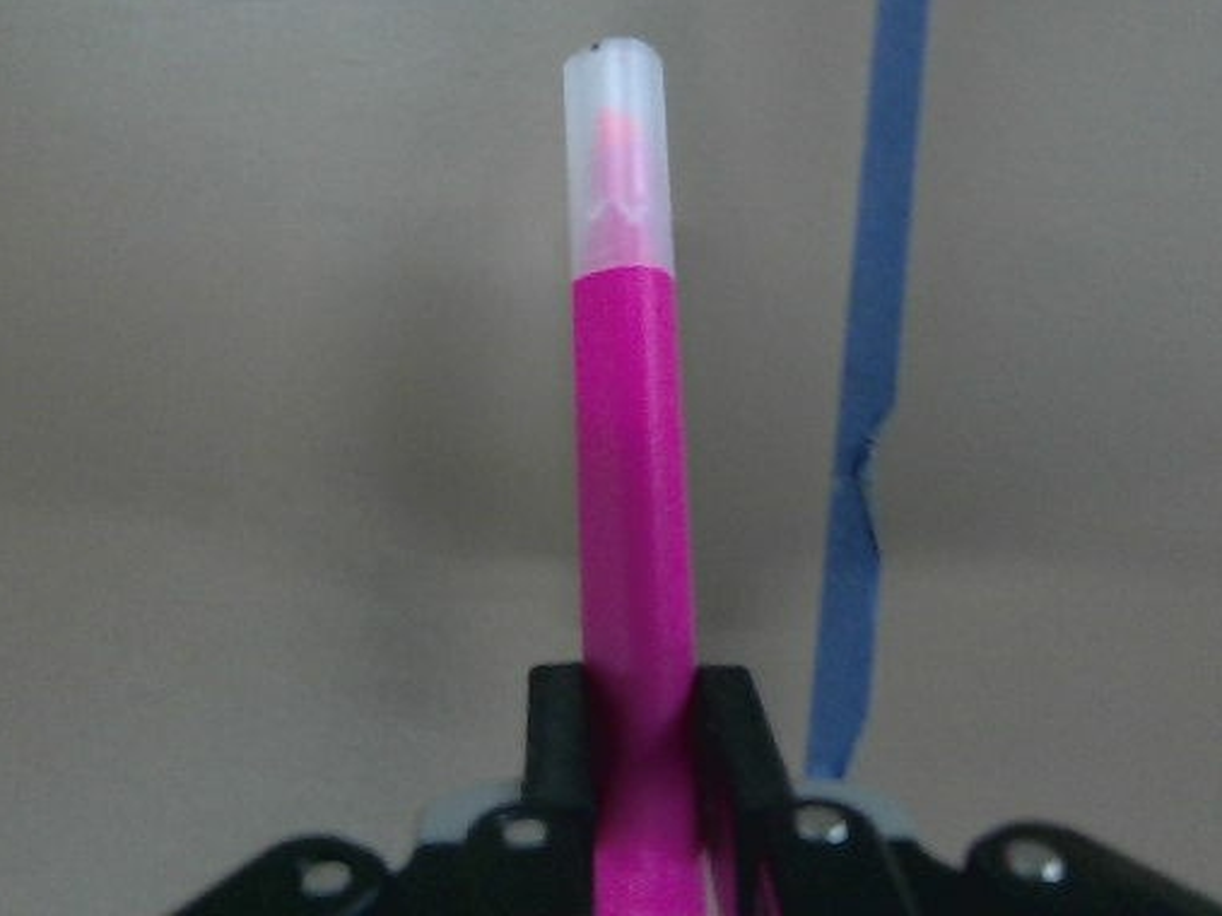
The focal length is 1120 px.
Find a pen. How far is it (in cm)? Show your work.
Position in the image: (635, 524)
Edges: (579, 479), (685, 476)
Apparent size = sqrt((685 - 579)^2 + (479 - 476)^2) = 106 px
Real size: about 1.5 cm
Depth = focal length * real size / apparent size = 1120 * 1.5 / 106 = 15.8 cm
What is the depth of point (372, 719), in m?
0.185
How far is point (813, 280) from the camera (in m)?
0.200
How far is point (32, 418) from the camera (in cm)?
19.1
